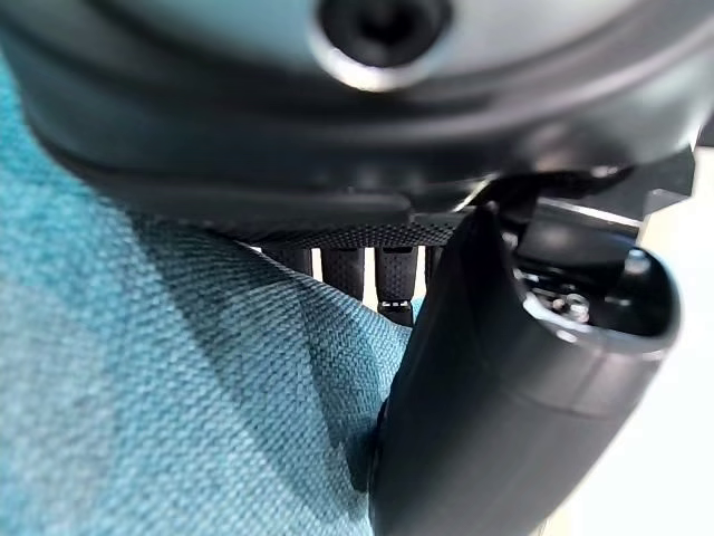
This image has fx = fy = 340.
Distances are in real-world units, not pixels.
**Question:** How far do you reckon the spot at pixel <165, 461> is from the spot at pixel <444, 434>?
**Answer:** 5.9 centimeters

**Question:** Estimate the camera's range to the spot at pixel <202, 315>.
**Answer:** 7.5 centimeters

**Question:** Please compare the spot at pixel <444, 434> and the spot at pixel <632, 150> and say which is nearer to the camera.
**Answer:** The spot at pixel <632, 150>

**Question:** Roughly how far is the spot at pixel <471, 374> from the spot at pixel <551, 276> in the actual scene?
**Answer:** 2.8 centimeters

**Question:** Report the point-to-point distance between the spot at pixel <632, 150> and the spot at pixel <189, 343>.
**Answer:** 9.3 centimeters

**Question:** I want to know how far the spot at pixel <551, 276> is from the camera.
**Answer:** 7.4 centimeters

